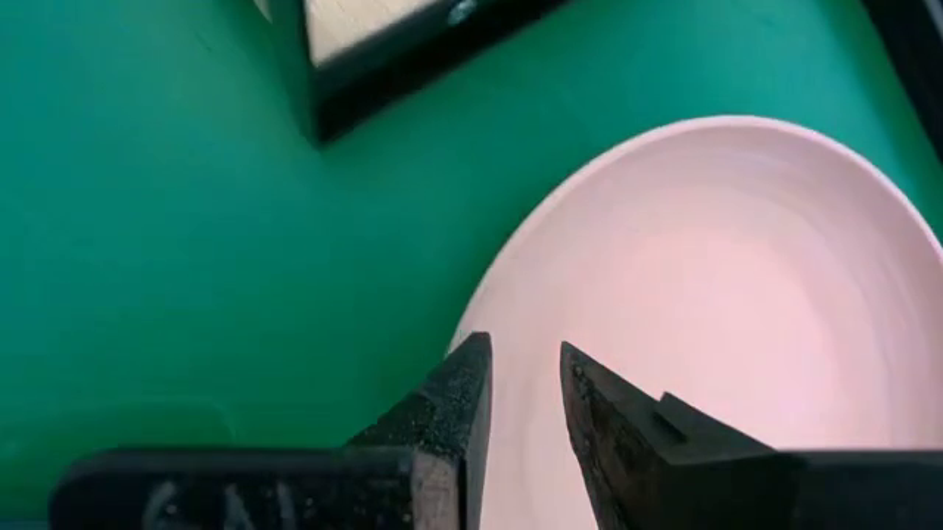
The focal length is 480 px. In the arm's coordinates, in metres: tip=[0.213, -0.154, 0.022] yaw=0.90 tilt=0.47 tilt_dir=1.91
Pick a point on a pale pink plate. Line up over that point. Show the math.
Pale pink plate: at (707, 339)
Spot straight below the gripper: (498, 339)
Error right in the picture: about 0.067 m
Error up in the picture: about -0.001 m
Picture right, in the arm's axes = (cos(yaw), sin(yaw)) = (cos(0.90), sin(0.90)) = (0.622, 0.783)
Picture up, in the arm's axes = (-sin(yaw), cos(yaw)) = (-0.783, 0.622)
Move = error right * picture right + error up * picture up = 0.067 * (0.622, 0.783) + (-0.001) * (-0.783, 0.622) = (0.042, 0.052) m
Target = tip + move = (0.213, -0.154) + (0.042, 0.052) = (0.255, -0.102) m
Distance to move = sqrt(0.042^2 + 0.052^2) = 0.067 m
Lined up to begin with (within 0.02 m)? 0.067 >= 0.02, so no
